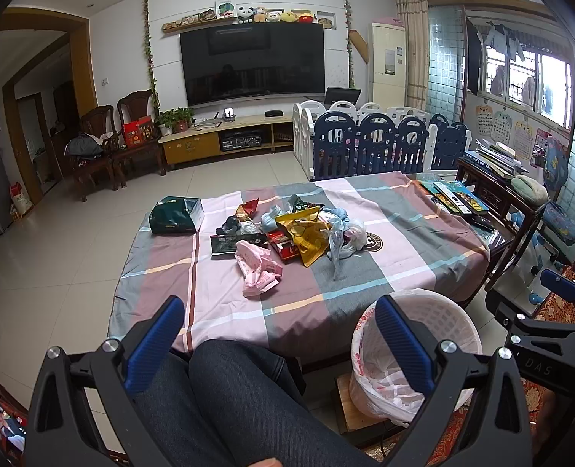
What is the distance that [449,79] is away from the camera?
6.140ft

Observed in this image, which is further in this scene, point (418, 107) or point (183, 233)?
point (418, 107)

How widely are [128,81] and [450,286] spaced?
340.2 cm

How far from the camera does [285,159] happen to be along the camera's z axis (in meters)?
2.383

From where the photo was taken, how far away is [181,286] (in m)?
0.486

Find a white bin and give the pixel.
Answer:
(433, 330)

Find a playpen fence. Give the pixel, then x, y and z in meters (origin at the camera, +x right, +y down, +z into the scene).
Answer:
(379, 145), at (0.786, -0.739, 1.775)

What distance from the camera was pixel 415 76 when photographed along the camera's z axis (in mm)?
2159

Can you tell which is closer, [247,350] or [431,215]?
[247,350]

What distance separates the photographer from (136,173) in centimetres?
240.9

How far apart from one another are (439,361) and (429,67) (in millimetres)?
3550

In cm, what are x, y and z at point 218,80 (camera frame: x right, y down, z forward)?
(-78.2, -176.5, 220.1)

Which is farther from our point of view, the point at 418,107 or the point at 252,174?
the point at 418,107

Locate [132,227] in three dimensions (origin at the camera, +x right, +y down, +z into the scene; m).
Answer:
(-1.232, -0.047, 1.575)

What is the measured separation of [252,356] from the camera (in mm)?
342

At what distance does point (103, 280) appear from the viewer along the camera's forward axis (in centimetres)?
114.9

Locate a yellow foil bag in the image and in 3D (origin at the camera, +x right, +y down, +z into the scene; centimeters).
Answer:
(305, 233), at (4.2, -0.1, 54.2)

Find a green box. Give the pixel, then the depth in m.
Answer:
(176,214), 0.619 m

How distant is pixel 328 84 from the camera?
2508 mm

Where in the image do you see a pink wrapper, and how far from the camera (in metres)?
[258, 268], 0.478 metres

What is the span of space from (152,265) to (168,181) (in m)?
1.940

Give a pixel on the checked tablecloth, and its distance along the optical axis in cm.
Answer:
(364, 292), 46.3 cm

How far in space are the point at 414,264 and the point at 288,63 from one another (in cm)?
271.7
